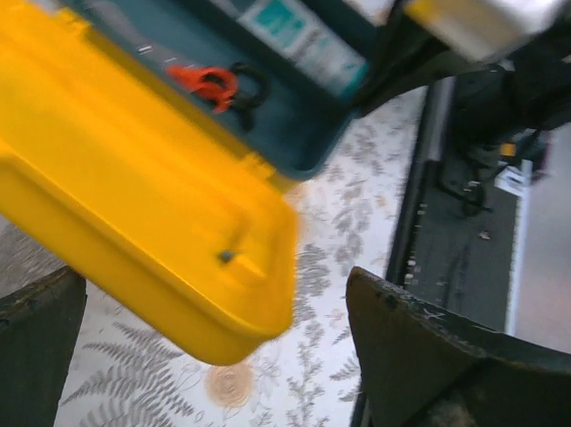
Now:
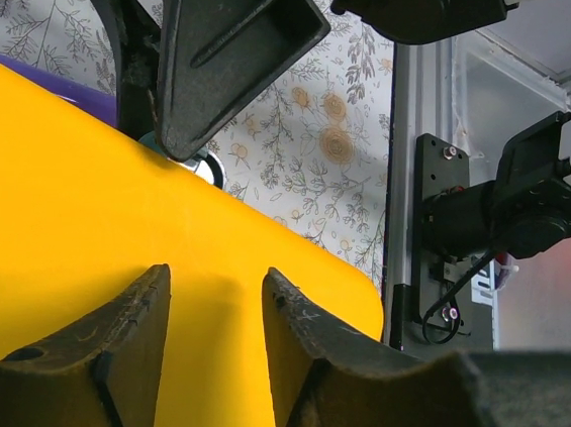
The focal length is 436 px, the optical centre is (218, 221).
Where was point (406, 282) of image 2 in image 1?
[435, 159]
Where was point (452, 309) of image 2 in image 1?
[472, 182]
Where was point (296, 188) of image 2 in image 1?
hidden
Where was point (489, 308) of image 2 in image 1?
[517, 197]
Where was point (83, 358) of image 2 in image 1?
on the gripper
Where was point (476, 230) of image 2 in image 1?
[498, 108]
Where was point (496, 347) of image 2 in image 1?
[522, 232]
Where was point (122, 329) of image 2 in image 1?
on the gripper
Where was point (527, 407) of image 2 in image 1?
on the gripper
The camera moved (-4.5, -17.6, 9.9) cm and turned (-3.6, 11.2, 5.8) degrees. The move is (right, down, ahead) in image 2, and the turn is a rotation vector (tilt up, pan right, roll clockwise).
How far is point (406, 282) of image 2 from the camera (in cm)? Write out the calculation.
Same point in image 1: (435, 159)
Lens distortion: small
With the camera's turn undone = (435, 159) rotated by (3.6, -11.2, -5.8) degrees = (331, 120)
Shift in y = 120 - 282 = -162 px
Pixels from centre = 120 - 221 = -101 px
Depth = (focal length · move down - pixels from centre · move ahead) / shift = (436 · (-17.6) - (-101) · 9.9) / (-162) = (-7673.6 - (-999.9)) / (-162) = -6673.7 / (-162) = 41.2 cm
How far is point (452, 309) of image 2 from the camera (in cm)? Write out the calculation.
Same point in image 1: (472, 182)
Lens distortion: small
With the camera's turn undone = (472, 182) rotated by (3.6, -11.2, -5.8) degrees = (364, 139)
Shift in y = 139 - 309 = -170 px
Pixels from centre = 139 - 221 = -82 px
Depth = (focal length · move down - pixels from centre · move ahead) / shift = (436 · (-17.6) - (-82) · 9.9) / (-170) = (-7673.6 - (-811.8)) / (-170) = -6861.8 / (-170) = 40.4 cm
